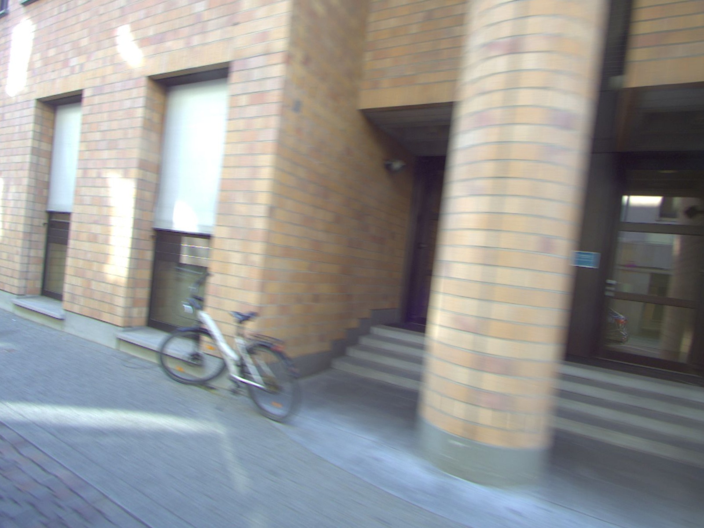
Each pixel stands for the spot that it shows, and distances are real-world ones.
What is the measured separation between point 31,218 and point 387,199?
594 cm

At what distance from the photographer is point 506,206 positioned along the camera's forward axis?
10.5 ft

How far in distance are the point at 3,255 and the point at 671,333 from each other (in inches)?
499

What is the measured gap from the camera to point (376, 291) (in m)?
6.88

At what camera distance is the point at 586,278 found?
21.4 ft

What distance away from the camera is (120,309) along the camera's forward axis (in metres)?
5.55

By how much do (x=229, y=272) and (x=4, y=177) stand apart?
5798mm

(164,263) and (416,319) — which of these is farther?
(416,319)

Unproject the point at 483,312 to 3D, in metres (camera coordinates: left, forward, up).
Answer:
(-0.97, 3.24, -0.34)

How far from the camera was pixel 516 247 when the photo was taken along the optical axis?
3.21 m

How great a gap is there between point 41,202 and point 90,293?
253 cm

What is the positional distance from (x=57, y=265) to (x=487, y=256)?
7494mm

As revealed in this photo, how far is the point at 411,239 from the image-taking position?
7.77 m

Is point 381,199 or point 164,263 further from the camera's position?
point 381,199

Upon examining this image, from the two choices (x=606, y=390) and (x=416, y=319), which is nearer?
(x=606, y=390)

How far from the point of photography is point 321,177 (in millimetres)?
5219

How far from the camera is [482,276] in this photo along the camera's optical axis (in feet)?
10.7

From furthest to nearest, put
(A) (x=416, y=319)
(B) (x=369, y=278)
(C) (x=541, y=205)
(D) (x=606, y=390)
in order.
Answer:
(A) (x=416, y=319), (B) (x=369, y=278), (D) (x=606, y=390), (C) (x=541, y=205)

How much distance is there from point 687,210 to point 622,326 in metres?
2.59

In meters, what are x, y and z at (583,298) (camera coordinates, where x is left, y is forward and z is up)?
(-3.38, 6.50, -0.49)

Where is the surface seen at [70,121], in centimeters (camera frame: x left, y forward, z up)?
(463, 698, 225)

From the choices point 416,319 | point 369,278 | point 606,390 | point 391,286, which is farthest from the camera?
point 416,319

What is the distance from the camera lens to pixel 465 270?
11.0ft
